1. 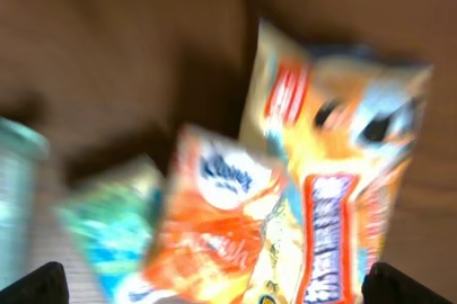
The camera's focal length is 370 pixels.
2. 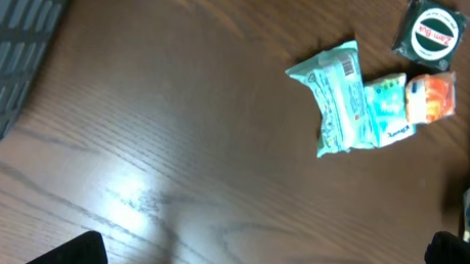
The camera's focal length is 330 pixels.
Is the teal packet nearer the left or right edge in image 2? right
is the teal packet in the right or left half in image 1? left
